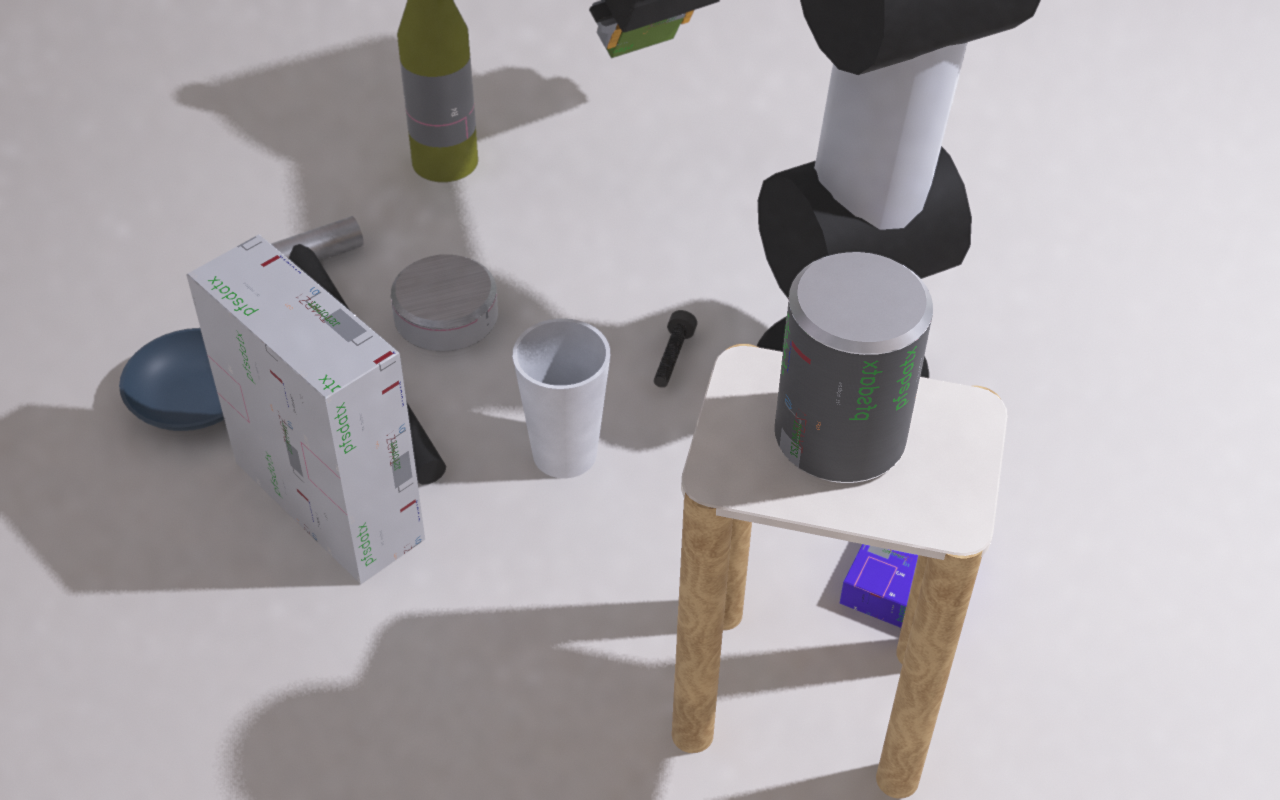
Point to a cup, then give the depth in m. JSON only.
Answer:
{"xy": [562, 408], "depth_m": 1.163}

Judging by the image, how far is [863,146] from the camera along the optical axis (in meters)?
1.06

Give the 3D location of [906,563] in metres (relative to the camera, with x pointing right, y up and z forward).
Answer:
(0.187, -0.115, 1.151)

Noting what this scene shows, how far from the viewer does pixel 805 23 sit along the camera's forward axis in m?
1.63

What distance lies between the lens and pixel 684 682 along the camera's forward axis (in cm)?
102.0

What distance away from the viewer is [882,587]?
1.14 meters

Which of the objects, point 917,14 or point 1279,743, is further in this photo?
point 1279,743

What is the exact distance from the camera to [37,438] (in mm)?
1254

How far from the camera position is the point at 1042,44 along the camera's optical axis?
161.1cm

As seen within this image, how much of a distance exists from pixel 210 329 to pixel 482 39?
592mm

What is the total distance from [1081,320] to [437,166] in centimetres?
56.9

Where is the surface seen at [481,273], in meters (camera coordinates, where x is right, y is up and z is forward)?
(-0.129, 0.103, 1.332)

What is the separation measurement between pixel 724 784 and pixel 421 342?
17.67 inches

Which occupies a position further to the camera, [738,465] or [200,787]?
[200,787]

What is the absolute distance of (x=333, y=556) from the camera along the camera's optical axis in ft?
3.87

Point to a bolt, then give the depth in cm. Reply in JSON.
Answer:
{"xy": [679, 332], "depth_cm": 131.5}

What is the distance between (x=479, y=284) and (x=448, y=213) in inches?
5.33

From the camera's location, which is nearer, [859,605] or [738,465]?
[738,465]

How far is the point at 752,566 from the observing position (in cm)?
118.1
